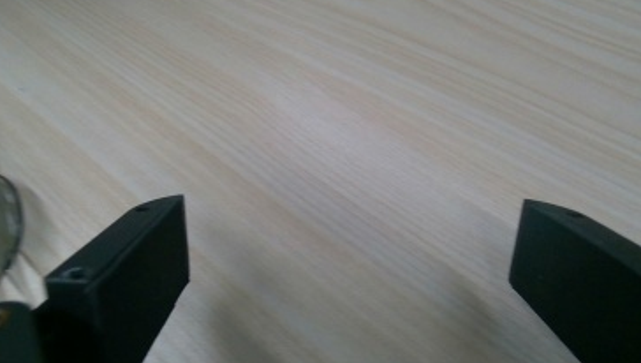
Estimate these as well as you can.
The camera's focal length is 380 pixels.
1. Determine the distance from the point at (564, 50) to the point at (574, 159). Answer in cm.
around 5.4 cm
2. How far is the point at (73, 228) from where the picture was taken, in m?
around 0.120 m
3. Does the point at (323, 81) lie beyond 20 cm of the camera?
no
